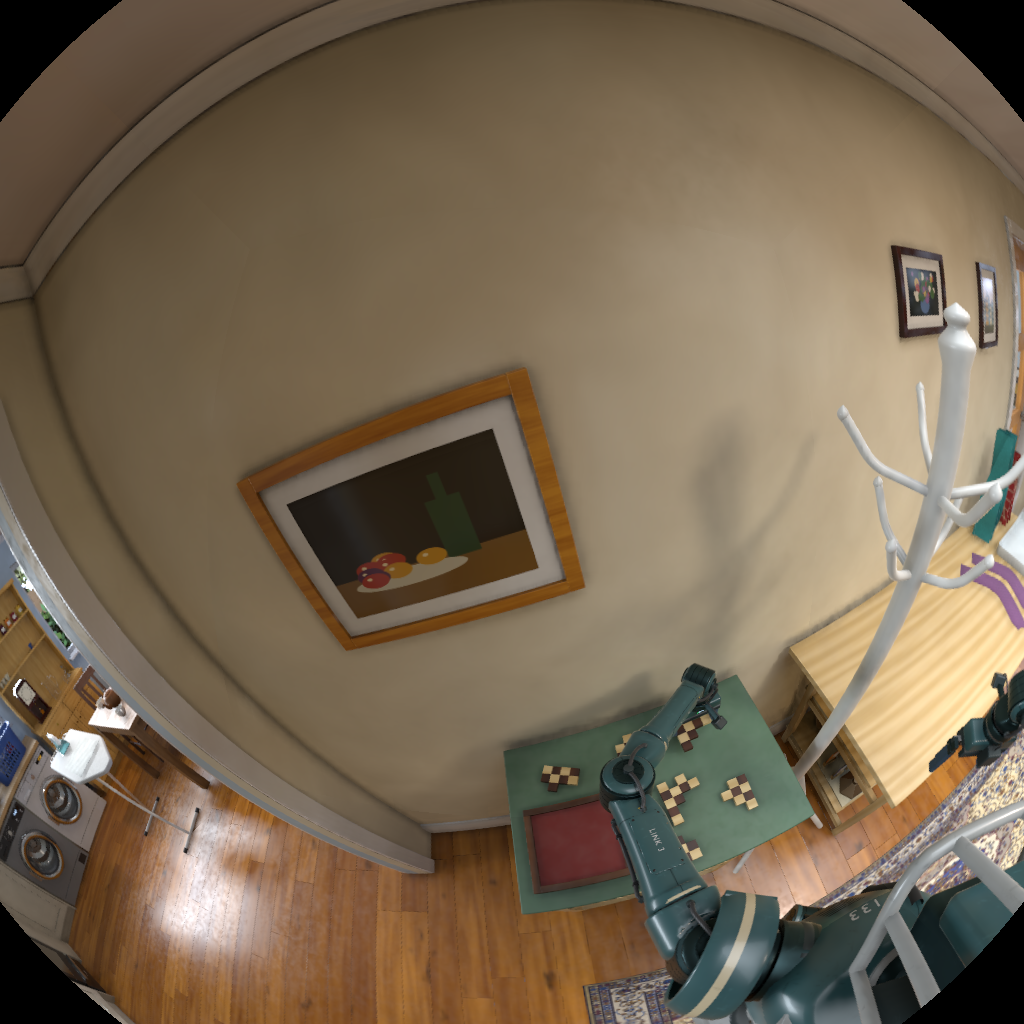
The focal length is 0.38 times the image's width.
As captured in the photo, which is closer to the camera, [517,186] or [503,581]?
[517,186]

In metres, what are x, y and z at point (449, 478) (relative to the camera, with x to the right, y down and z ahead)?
(-0.093, -0.050, 0.574)

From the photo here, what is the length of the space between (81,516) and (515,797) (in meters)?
1.216

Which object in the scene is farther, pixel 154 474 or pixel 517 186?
pixel 154 474

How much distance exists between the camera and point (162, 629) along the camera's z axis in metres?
0.606

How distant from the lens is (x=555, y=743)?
92.7cm

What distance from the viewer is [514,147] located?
1.190ft

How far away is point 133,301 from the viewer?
1.188 ft

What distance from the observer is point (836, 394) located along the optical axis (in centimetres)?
57.0

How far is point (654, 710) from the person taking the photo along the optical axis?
919 millimetres

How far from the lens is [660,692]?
3.034ft

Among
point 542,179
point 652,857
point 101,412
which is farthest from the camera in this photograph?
point 101,412

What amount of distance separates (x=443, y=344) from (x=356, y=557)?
0.374 m

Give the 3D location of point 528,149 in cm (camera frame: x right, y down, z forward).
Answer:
(2.3, -49.5, 36.5)

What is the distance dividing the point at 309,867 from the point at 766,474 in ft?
8.179

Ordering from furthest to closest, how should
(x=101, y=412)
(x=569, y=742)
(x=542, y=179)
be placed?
(x=569, y=742) > (x=101, y=412) > (x=542, y=179)

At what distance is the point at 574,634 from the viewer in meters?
0.770

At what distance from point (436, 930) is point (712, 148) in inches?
96.33

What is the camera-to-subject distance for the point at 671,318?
49.7 cm

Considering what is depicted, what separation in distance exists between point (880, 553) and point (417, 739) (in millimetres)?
1501

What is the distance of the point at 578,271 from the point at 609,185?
0.488ft

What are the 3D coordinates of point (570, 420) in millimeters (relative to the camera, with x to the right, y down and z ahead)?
(87, -136, 561)

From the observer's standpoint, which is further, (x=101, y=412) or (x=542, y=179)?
(x=101, y=412)
